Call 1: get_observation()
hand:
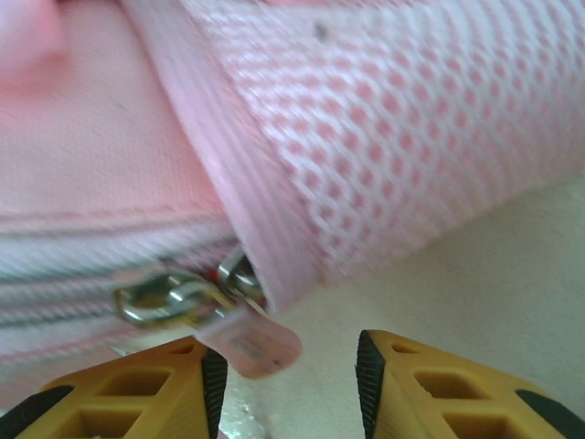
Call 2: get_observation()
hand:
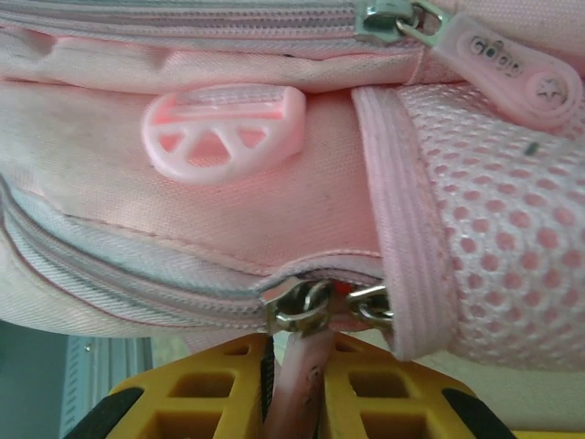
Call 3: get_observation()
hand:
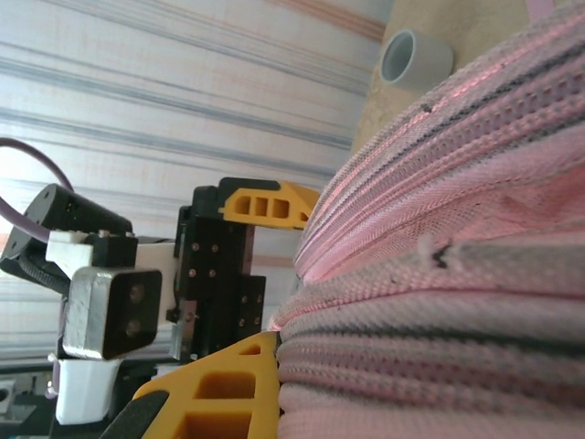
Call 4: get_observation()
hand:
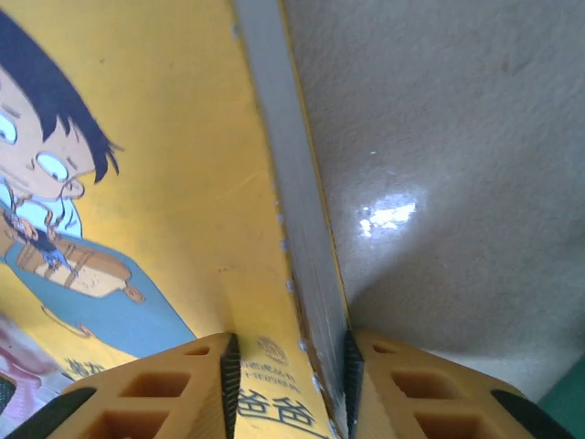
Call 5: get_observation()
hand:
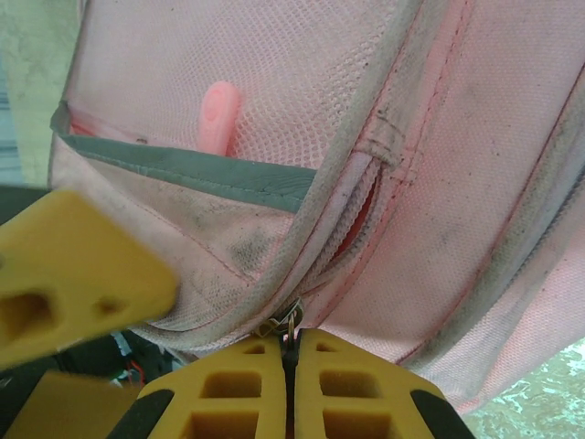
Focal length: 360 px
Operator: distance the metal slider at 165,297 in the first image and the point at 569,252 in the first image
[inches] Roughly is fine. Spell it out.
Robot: seven inches
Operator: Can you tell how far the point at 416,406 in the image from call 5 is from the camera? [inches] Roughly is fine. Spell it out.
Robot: two inches
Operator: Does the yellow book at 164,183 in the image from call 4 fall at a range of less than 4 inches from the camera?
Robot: yes
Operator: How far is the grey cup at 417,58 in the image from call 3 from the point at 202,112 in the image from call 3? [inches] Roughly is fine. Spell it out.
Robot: fifteen inches
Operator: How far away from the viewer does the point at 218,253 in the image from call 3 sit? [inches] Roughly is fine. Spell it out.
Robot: nine inches
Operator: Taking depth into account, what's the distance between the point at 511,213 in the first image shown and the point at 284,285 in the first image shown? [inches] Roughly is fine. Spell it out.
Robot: six inches
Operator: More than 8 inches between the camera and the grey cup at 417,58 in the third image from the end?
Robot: yes
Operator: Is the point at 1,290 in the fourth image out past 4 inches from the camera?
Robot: yes
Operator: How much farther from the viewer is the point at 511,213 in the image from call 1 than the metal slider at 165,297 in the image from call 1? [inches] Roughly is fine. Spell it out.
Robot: four inches
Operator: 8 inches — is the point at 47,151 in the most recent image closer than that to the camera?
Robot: no
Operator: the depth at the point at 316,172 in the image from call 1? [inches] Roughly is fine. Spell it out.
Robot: three inches
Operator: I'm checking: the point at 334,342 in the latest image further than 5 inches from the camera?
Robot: no
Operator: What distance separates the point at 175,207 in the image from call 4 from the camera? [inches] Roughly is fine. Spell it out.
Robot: three inches
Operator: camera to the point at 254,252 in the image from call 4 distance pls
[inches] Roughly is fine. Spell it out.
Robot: three inches
